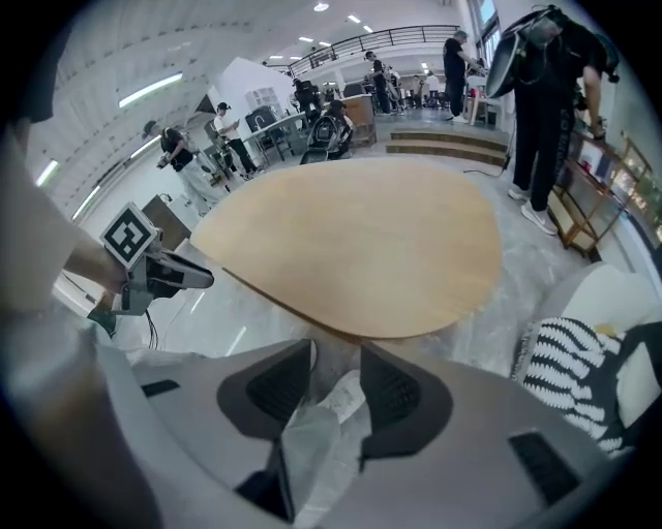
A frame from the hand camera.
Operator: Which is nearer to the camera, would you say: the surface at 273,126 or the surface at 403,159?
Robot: The surface at 403,159.
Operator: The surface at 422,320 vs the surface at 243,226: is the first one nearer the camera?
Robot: Yes.
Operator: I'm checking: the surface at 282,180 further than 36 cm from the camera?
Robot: Yes.
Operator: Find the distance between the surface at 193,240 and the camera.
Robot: About 45.8 cm.
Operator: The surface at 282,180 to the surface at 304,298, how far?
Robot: About 49.7 cm.
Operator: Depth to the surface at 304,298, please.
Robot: About 18.9 cm.
